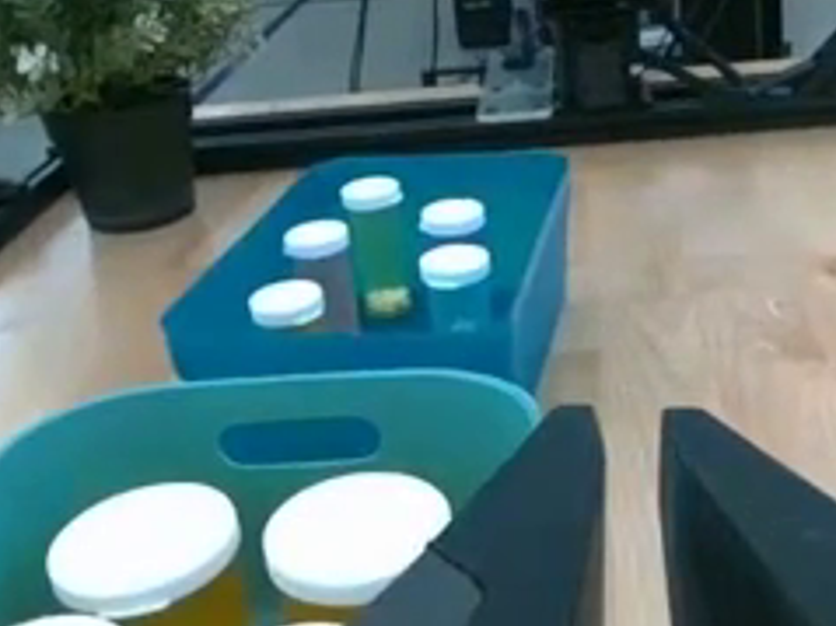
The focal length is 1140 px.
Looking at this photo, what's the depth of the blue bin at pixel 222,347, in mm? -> 383 mm
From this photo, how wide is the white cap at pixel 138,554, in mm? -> 45 mm
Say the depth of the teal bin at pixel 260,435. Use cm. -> 32.7 cm
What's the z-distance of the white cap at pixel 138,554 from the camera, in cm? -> 26.7 cm
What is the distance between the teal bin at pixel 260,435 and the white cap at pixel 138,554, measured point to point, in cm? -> 6.5 cm
